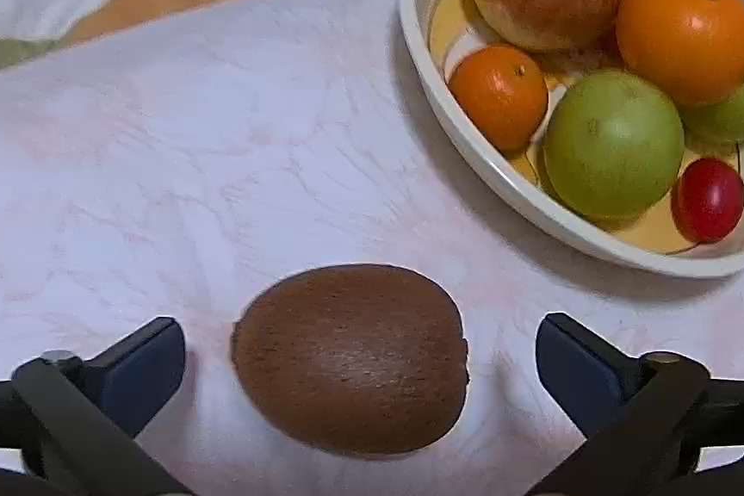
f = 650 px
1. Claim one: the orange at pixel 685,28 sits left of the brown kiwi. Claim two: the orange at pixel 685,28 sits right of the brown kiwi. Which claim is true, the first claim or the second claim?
the second claim
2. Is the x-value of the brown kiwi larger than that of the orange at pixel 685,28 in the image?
no
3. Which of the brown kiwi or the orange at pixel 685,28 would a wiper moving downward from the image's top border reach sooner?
the orange
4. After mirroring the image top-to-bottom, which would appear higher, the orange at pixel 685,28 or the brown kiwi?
the brown kiwi
